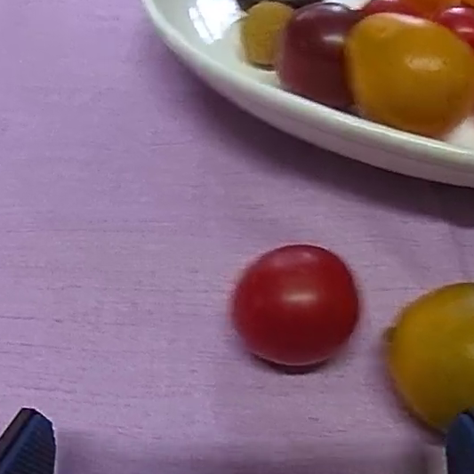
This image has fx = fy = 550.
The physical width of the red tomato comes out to 1.3 inches.
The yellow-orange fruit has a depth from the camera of 4.6 inches.
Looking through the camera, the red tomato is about 5.1 inches away.
